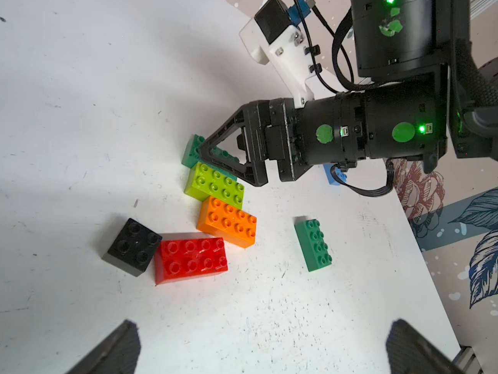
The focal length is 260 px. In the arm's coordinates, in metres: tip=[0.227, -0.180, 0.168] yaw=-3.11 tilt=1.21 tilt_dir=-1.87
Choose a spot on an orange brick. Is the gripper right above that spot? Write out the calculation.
Orange brick: at (226, 223)
Spot straight below the gripper: (126, 357)
Gap right in the picture ≈ 0.060 m
Gap up in the picture ≈ 0.113 m
Picture right, in the arm's axes = (cos(yaw), sin(yaw)) = (cos(-3.11), sin(-3.11)) = (-1.000, -0.032)
Picture up, in the arm's axes = (-sin(yaw), cos(yaw)) = (0.032, -1.000)
Move = gap right × picture right + gap up × picture up = 0.060 × (-1.000, -0.032) + 0.113 × (0.032, -1.000) = (-0.056, -0.115) m
Target = tip + move = (0.227, -0.180) + (-0.056, -0.115) = (0.171, -0.295) m
Length of the move = √((-0.056)² + (-0.115)²) = 0.128 m
Lined up (within 0.02 m)? 0.128 ≥ 0.02, so no
